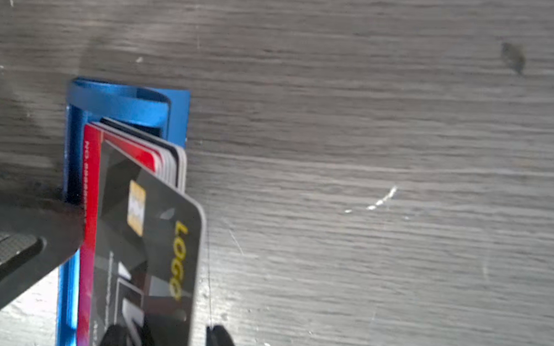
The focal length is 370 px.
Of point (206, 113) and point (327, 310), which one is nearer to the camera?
point (206, 113)

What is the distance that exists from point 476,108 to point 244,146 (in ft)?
0.26

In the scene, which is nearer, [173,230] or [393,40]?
[173,230]

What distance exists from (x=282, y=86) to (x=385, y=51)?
3.6cm

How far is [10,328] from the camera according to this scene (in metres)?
0.15

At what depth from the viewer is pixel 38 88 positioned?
126mm

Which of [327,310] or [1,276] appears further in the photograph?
[327,310]

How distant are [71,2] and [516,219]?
176 mm

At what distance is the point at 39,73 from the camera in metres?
0.12

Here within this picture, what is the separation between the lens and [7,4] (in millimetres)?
117

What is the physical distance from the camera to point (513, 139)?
15.2 cm

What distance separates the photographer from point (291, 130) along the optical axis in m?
0.14

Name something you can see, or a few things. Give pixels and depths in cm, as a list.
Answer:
- black card [151,254]: 8.9 cm
- red card [90,254]: 11.4 cm

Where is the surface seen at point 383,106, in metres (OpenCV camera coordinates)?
(0.035, -0.023, 0.144)

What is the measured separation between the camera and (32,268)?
106 mm

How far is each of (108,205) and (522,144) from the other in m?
0.14

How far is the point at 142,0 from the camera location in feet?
0.41

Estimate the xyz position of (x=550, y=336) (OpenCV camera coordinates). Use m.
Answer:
(0.094, 0.053, 0.173)
